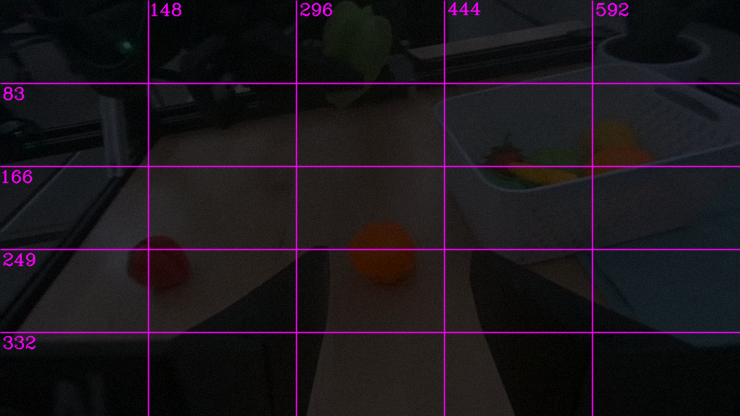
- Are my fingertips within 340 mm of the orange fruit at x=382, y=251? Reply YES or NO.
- YES
